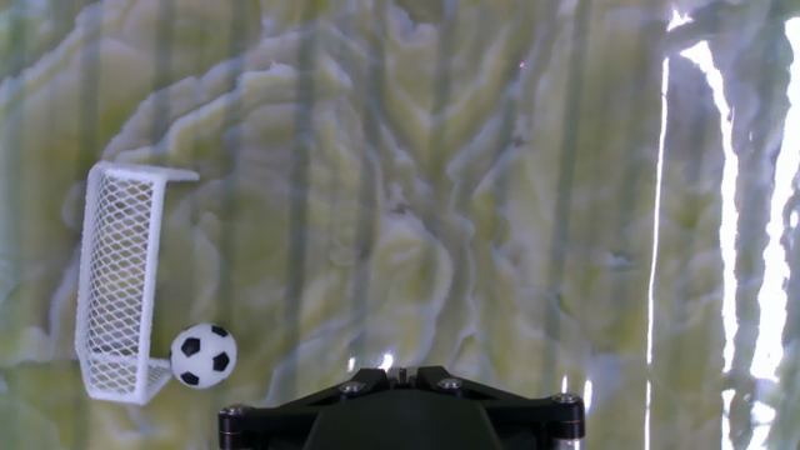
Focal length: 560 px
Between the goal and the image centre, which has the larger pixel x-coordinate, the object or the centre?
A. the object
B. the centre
B
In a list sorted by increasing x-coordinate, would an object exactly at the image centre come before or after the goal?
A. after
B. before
A
